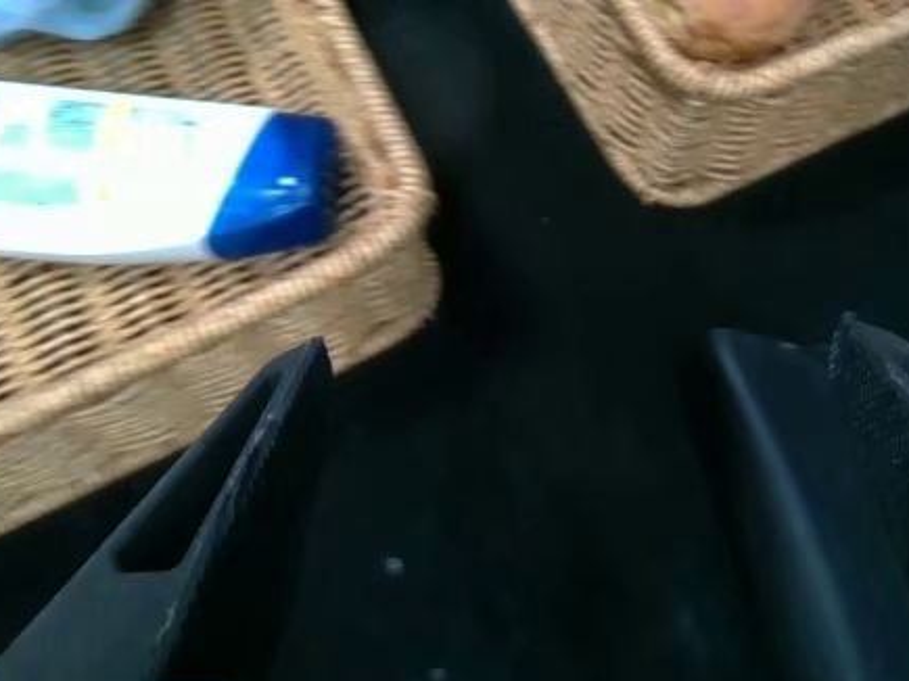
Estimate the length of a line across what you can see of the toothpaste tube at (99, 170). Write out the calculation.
Actual size ≈ 5.5 cm
Edge pixels: (90, 261), (107, 92)
Size in pixels = √((107 - 90)² + (261 - 92)²) = 170 px
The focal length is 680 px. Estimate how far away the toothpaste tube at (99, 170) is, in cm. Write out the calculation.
Distance = focal length · actual size / size in pixels = 680 · 5.5 / 170 = 22.0 cm
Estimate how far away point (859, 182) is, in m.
0.281
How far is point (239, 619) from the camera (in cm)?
8.1
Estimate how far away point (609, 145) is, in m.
0.270
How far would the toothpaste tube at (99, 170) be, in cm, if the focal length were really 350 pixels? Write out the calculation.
Distance = focal length · actual size / size in pixels = 350 · 5.5 / 170 = 11.3 cm
